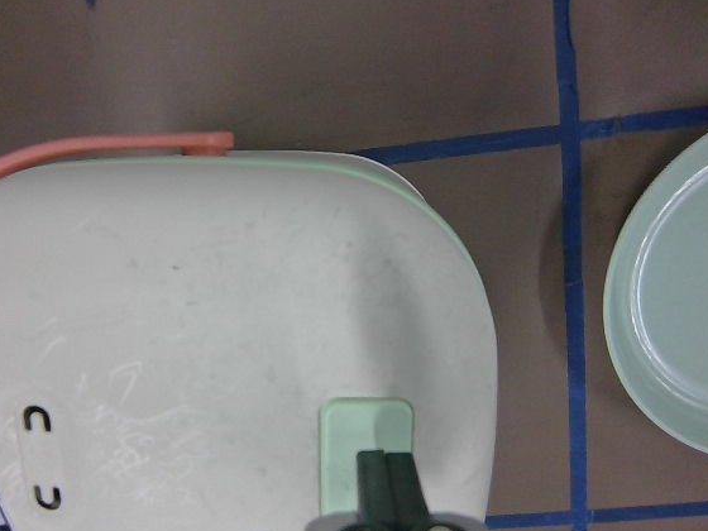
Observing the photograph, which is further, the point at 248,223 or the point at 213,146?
the point at 213,146

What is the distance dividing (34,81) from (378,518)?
1.026 ft

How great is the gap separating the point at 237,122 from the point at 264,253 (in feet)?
0.625

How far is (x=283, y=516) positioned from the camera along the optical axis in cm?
16.6

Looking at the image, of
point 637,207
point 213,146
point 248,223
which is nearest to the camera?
point 248,223

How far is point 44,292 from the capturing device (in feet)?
0.508

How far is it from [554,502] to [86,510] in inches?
11.50

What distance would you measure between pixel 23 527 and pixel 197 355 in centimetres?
7.9

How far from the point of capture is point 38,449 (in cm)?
16.4

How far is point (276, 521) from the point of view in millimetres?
166

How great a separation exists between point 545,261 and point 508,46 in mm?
117

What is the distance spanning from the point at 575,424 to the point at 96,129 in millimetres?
327

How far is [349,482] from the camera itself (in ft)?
0.535

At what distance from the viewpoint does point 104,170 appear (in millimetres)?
162

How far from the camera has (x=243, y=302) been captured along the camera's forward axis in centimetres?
15.3

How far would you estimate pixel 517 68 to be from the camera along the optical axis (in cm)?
30.6

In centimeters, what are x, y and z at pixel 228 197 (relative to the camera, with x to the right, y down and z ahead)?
(-3.3, -1.8, 15.3)

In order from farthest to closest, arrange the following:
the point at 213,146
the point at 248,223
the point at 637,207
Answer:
the point at 637,207 → the point at 213,146 → the point at 248,223

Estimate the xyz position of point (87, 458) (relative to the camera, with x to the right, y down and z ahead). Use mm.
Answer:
(-75, 54, 163)

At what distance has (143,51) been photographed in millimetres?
316

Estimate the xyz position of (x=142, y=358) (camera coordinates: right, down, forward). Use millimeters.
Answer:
(-57, 25, 157)

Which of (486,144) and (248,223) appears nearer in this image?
(248,223)

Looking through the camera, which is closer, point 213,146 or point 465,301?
point 465,301
